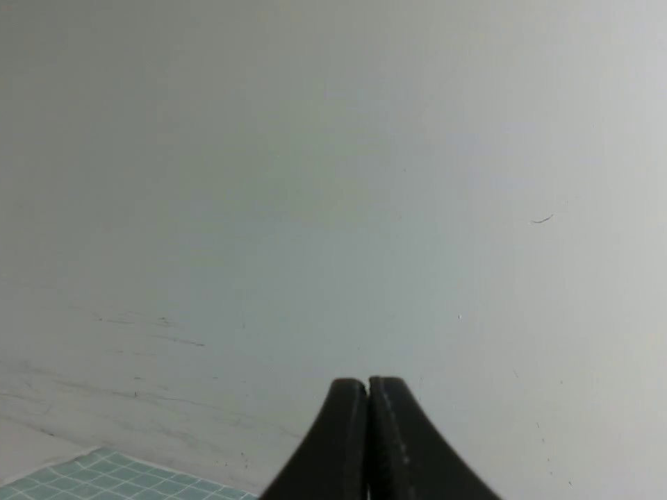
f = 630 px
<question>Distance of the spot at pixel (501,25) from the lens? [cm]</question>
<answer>62.0 cm.</answer>
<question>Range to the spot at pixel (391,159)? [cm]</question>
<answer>66.3 cm.</answer>
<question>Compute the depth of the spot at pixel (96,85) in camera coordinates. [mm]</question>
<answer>767 mm.</answer>
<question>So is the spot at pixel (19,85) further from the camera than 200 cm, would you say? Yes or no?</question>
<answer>No.</answer>
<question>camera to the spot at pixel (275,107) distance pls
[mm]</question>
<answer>698 mm.</answer>
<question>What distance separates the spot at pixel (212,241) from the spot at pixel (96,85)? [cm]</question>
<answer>23.6 cm.</answer>
